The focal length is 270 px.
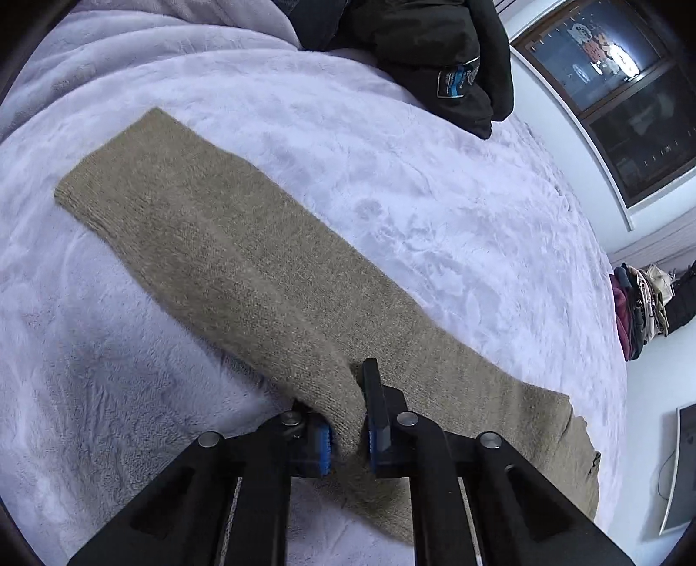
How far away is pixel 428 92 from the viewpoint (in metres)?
0.281

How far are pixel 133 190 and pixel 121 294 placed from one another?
4.5 cm

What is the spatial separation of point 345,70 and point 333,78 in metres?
0.043

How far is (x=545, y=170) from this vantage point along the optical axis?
2.072ft

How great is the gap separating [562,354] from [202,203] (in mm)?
358

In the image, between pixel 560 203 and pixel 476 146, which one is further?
pixel 560 203

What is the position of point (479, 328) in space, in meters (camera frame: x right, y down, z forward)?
(0.090, 0.021, 0.173)

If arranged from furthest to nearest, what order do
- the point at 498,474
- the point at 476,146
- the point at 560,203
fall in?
the point at 560,203 → the point at 476,146 → the point at 498,474

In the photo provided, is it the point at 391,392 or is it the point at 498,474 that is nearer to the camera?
the point at 498,474

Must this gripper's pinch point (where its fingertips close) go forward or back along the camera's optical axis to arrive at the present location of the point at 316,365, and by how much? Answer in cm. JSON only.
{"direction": "back", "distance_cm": 3.8}

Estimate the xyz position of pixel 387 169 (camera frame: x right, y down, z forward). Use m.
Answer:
(0.028, -0.097, 0.187)

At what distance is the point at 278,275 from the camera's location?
0.112 m

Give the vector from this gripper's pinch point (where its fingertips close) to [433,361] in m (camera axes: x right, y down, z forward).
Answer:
(0.045, 0.000, 0.009)

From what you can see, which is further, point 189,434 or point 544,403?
point 544,403

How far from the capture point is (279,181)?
130 mm

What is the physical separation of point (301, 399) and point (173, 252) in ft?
0.235

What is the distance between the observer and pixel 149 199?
3.27 inches

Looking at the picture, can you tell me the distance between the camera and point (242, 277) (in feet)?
0.310

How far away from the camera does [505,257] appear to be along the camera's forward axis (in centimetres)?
22.7

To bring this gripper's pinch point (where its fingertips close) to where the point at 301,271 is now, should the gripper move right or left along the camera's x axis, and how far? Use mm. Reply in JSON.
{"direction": "left", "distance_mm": 22}

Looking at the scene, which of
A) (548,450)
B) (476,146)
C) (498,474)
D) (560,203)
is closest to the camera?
(498,474)

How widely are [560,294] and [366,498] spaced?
346 mm

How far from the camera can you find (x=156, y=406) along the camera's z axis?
70 millimetres

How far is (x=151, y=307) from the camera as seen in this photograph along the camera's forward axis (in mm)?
81

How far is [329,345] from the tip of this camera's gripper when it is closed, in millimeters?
30

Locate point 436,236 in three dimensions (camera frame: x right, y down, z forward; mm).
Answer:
(62, -44, 184)

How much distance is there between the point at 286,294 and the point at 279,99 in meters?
0.154
